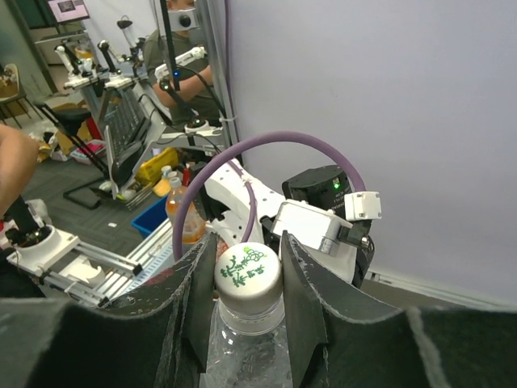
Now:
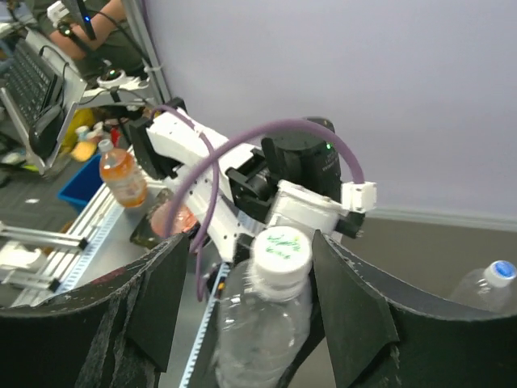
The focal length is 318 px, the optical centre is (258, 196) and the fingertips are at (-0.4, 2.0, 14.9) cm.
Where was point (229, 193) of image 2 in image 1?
[262, 240]
